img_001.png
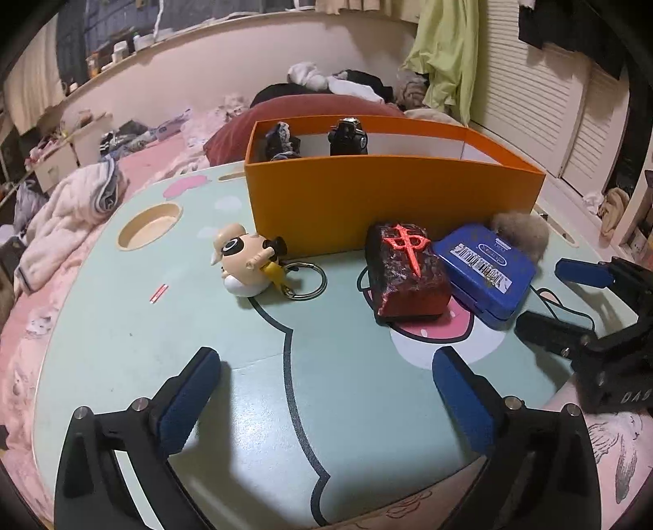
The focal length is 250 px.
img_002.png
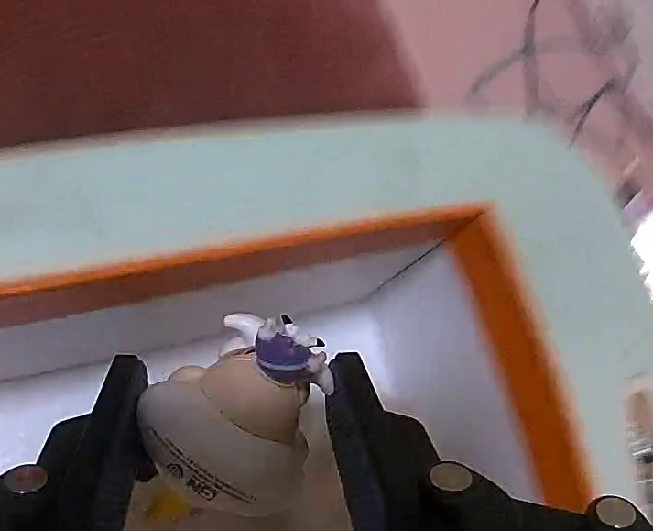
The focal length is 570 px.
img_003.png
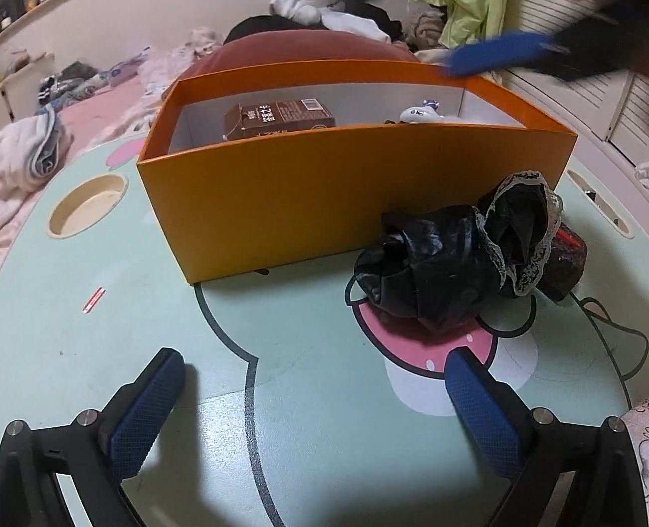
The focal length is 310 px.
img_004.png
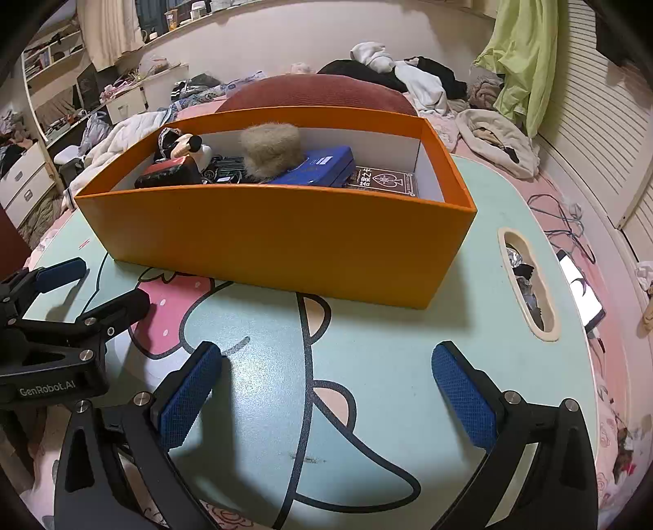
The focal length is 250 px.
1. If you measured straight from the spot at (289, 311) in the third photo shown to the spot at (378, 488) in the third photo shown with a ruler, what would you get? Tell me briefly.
Roughly 84 mm in a straight line.
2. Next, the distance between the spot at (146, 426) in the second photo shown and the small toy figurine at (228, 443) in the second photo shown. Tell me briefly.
About 15 mm, straight-line.
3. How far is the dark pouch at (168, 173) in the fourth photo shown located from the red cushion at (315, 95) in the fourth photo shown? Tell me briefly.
It's about 262 mm.
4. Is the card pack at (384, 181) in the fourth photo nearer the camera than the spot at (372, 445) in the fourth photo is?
No.
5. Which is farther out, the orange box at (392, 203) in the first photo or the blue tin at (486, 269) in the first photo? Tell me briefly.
The orange box, I'd say.
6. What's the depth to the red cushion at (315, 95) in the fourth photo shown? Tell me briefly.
The camera is 300 mm from the red cushion at (315, 95) in the fourth photo shown.
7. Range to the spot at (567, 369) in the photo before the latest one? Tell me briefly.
That's 109 mm.
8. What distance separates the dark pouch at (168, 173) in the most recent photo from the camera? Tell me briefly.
Somewhere near 145 mm.
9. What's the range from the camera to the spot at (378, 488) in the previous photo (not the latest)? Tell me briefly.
Approximately 86 mm.
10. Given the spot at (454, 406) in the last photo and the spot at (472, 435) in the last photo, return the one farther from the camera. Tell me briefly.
My answer is the spot at (454, 406) in the last photo.
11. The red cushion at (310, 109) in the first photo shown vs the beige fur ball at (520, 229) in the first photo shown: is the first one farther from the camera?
Yes.
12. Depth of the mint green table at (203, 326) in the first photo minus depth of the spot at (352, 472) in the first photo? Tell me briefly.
The gap is 50 mm.
